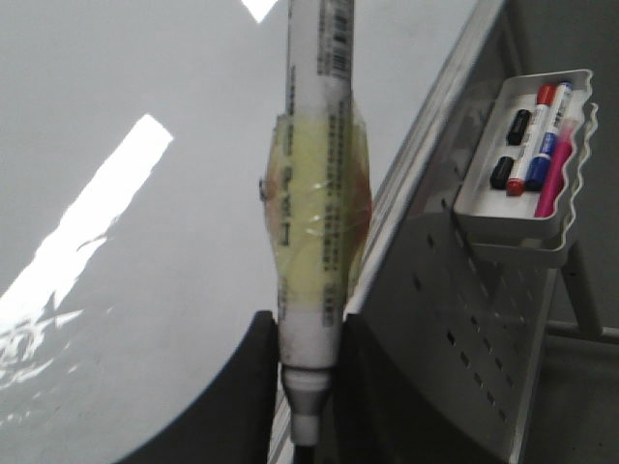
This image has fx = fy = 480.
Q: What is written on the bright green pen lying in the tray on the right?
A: There is no bright green pen in the tray; the visible colours there include red, blue, pink, white and black.
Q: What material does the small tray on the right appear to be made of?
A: Light-coloured plastic
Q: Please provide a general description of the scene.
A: A slender, pale object with a yellowish middle section is in the foreground, between dark gripper fingers at the bottom edge. A glossy, light surface with bright reflections fills the left side. On the right, a small pale tray holding several pens or markers is beside a grey panel with a row of holes.
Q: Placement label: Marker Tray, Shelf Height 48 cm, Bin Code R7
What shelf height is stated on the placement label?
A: The stated shelf height is 48 cm.
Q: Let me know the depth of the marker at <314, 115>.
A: 10.8 cm
